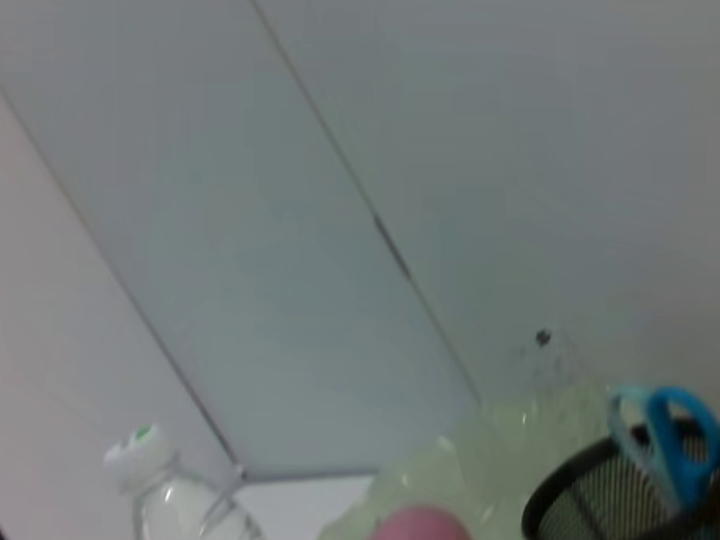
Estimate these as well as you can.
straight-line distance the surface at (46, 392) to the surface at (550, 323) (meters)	0.525
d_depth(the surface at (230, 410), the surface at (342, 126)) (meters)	0.321
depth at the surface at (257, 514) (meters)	0.881
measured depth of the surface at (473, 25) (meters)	0.509
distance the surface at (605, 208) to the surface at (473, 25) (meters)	0.121
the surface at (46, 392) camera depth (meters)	0.903
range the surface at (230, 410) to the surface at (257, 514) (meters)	0.111
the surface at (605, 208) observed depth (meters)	0.507
